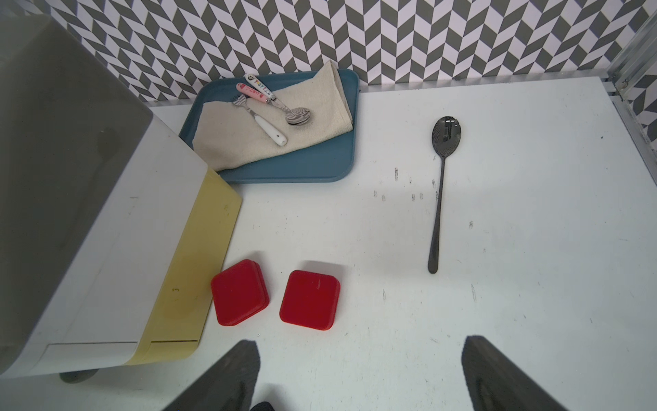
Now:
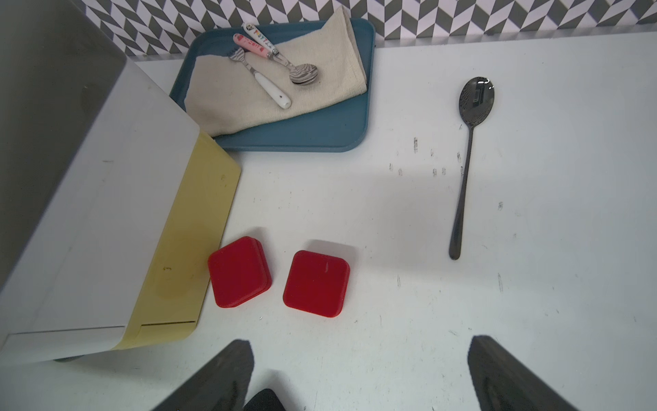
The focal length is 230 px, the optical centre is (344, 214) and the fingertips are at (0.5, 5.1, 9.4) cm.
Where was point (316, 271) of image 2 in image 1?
[309, 288]
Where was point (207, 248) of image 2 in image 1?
[210, 272]
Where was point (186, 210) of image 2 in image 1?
[193, 237]
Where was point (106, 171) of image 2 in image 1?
[131, 206]
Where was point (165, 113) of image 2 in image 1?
[178, 155]
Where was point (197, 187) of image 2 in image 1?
[203, 217]
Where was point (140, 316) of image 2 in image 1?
[150, 333]
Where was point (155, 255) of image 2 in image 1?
[166, 277]
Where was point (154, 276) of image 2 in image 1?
[164, 296]
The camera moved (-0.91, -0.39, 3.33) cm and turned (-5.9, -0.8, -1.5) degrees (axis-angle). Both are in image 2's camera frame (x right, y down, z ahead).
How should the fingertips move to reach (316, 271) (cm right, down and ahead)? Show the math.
Same point in image 1: (309, 288)
Lens distortion: small
Corrected for the turn = (309, 288) rotated by (5.9, 0.8, 1.5) degrees = (312, 262)
Disparity in y = 262 − 271 = -9 px, too small to triangulate
Depth ≈ 24.0 cm
Right of the camera ≈ -2.9 cm
Down from the camera ≈ 5.6 cm
Offset = (right, down, depth) − fingertips = (-2.9, 5.6, 24.0) − (0.5, 5.1, 9.4) = (-3.4, 0.5, 14.6) cm
Would closing now pinch that exact spot? no
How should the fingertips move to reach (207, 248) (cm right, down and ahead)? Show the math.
Same point in image 1: (210, 272)
Lens distortion: small
Corrected for the turn = (210, 272) rotated by (5.9, 0.8, 1.5) degrees = (216, 244)
Disparity in x = 216 − 207 = 9 px, too small to triangulate
Depth ≈ 25.6 cm
Right of the camera ≈ -15.4 cm
Down from the camera ≈ 3.5 cm
Offset = (right, down, depth) − fingertips = (-15.4, 3.5, 25.6) − (0.5, 5.1, 9.4) = (-15.9, -1.6, 16.2) cm
Would closing now pinch that exact spot? no
